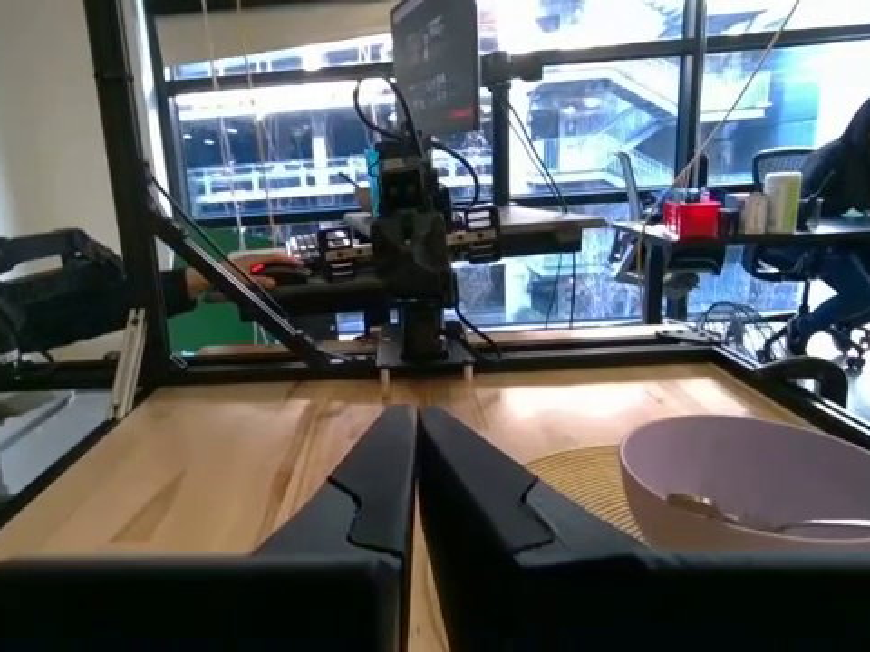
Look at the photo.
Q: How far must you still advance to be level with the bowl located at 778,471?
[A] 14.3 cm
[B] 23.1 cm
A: B
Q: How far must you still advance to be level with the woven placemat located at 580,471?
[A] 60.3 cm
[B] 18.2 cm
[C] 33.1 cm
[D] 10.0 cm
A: C
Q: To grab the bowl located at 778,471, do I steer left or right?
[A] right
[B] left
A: A
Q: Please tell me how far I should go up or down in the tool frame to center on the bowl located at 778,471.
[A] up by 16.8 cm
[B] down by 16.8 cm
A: B
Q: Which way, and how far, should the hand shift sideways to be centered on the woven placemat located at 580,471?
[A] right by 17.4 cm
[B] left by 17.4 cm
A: A
